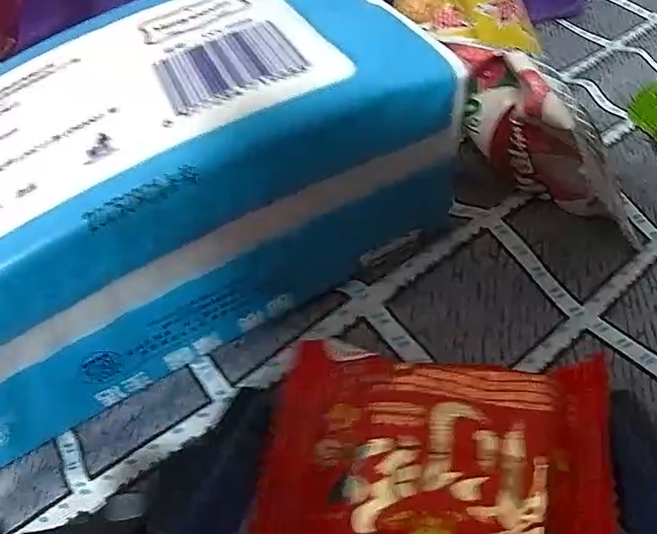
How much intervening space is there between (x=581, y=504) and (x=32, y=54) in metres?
0.169

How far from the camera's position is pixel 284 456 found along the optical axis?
0.101 metres

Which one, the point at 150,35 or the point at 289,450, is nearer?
the point at 289,450

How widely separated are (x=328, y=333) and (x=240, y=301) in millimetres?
23

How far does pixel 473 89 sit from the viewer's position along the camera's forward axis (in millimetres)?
131

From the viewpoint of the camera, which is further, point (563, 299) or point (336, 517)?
point (563, 299)

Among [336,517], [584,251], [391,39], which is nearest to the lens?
[336,517]

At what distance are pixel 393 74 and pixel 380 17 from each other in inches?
0.97

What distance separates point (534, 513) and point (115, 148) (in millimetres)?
102

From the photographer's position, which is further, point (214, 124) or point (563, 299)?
point (563, 299)

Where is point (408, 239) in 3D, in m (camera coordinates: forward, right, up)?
(0.144, 0.021, 0.007)

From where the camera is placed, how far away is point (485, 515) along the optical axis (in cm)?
8.5

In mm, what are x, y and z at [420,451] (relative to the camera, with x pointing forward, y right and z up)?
(95, 16, -34)

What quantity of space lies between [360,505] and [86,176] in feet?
0.256

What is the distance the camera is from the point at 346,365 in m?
0.113

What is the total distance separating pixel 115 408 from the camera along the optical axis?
0.127 metres

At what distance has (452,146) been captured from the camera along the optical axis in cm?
12.5

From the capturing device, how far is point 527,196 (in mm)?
154

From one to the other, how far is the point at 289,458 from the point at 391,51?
0.087m

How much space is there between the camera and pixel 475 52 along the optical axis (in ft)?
0.396

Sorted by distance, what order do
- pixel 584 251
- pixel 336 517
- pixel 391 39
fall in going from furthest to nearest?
pixel 584 251
pixel 391 39
pixel 336 517

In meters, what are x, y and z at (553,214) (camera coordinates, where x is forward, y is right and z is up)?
(0.150, 0.066, 0.015)

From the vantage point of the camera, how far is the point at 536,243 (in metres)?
0.145
